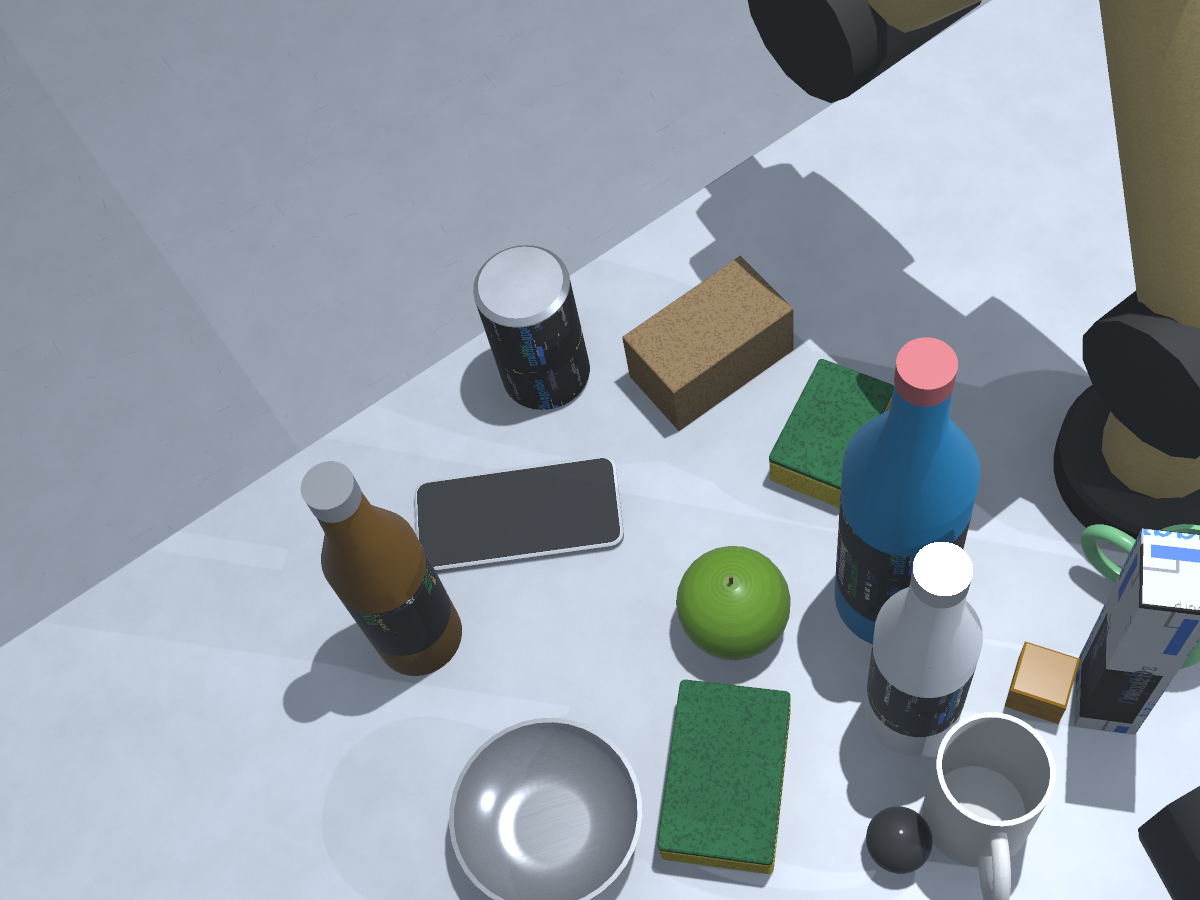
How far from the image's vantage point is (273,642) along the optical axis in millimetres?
1038

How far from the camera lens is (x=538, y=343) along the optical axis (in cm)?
101.6

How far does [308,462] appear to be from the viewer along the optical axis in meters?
1.102

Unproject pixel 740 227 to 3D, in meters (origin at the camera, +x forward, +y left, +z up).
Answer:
(1.156, -0.109, 0.172)

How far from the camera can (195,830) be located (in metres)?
0.981

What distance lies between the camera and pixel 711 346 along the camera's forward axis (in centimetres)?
104.2

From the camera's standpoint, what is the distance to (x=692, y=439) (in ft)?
3.525

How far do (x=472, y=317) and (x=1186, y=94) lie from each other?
1505 mm

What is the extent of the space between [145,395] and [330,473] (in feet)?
4.660

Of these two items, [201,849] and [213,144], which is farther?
[213,144]

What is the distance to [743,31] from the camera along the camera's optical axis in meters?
2.345

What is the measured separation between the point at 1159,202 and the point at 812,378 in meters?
0.316

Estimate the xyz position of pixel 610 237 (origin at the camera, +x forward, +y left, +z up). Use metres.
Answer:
(2.189, -0.015, 0.311)

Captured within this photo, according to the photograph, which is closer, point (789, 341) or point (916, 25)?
point (916, 25)

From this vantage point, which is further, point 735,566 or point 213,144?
point 213,144

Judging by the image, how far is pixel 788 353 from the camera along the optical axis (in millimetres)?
1097

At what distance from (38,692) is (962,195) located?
768mm
